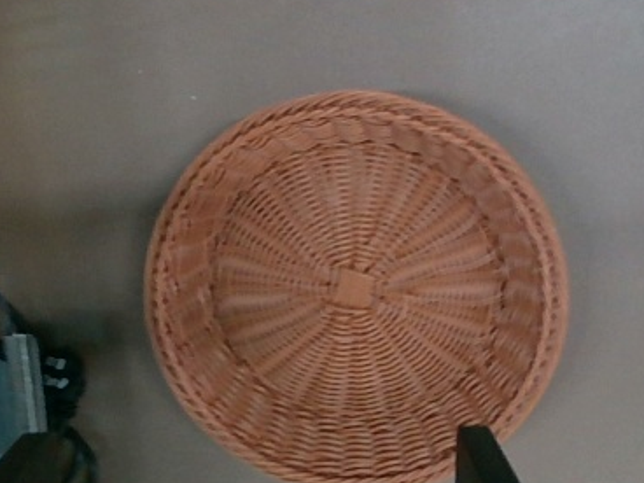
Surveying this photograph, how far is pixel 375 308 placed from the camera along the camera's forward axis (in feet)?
1.698

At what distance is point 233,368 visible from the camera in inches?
21.02

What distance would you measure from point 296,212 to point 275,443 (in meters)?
0.175

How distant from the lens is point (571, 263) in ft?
1.655

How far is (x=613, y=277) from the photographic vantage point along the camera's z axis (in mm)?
504

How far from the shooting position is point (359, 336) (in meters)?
0.524

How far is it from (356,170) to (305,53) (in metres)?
0.093

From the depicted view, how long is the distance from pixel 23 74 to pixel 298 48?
0.209m

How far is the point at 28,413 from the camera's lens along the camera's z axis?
494 millimetres

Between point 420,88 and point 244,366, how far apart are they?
0.252 meters

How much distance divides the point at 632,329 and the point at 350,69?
0.292m

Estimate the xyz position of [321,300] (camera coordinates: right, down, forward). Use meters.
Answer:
(0.000, 0.044, 0.521)

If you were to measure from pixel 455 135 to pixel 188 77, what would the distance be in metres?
0.204

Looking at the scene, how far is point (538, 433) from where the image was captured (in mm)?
541

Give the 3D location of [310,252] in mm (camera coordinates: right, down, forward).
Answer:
(-8, 8, 512)

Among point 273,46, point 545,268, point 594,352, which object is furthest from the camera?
point 594,352

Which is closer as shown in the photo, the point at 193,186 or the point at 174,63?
the point at 193,186

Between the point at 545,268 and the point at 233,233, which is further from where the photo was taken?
the point at 233,233

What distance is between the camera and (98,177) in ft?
1.728

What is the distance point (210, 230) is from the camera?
50.3cm

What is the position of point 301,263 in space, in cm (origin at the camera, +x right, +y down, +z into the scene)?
(-1.5, 1.6, 51.5)

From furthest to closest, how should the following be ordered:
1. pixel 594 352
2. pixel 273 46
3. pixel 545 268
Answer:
pixel 594 352 > pixel 273 46 > pixel 545 268

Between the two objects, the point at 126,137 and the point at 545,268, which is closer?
the point at 545,268
